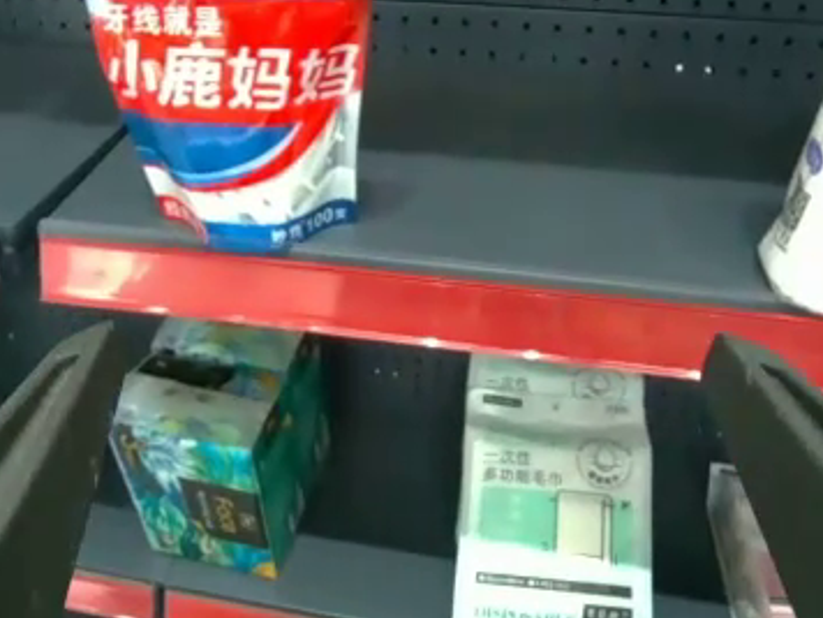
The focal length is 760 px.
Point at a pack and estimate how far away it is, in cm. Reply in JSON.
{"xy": [232, 38], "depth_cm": 35.9}
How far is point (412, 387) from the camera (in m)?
0.821
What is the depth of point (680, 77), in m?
0.570
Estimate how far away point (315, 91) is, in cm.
37.3
